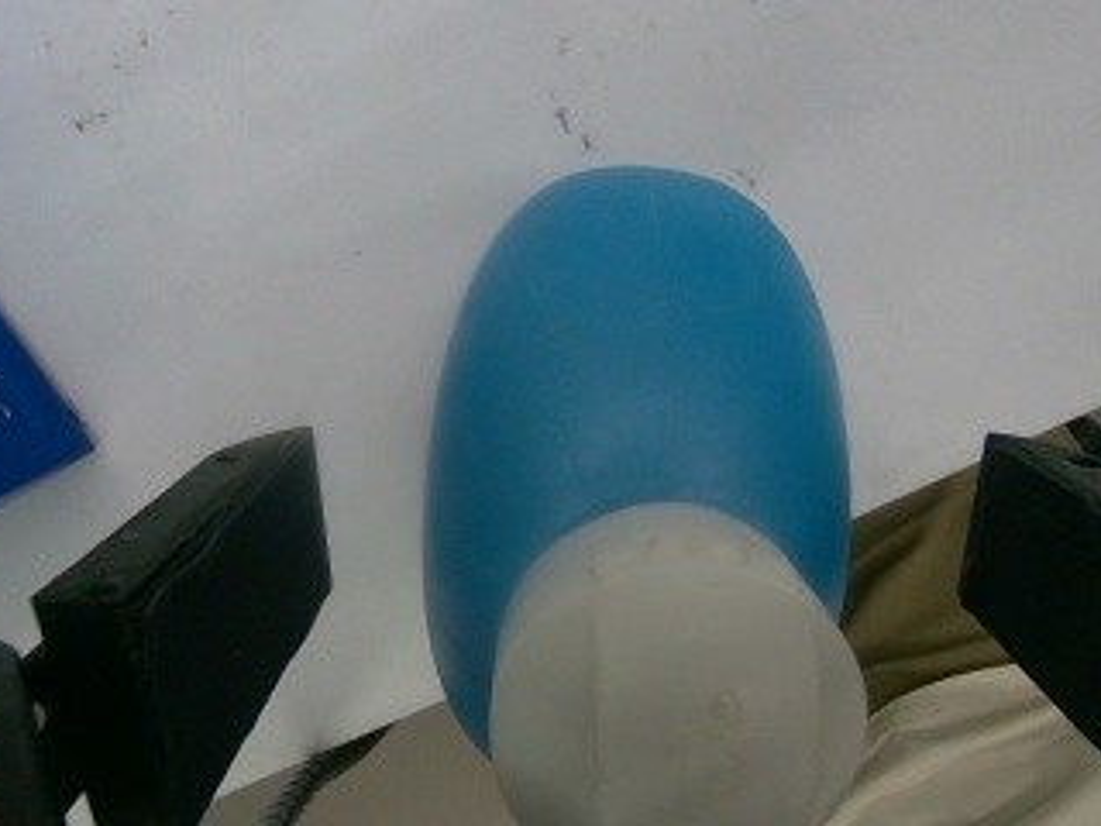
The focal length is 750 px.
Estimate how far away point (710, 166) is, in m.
0.232
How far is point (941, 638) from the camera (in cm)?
36.8
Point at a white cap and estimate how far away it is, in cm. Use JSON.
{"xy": [682, 696], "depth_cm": 5.7}
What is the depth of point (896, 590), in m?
0.376
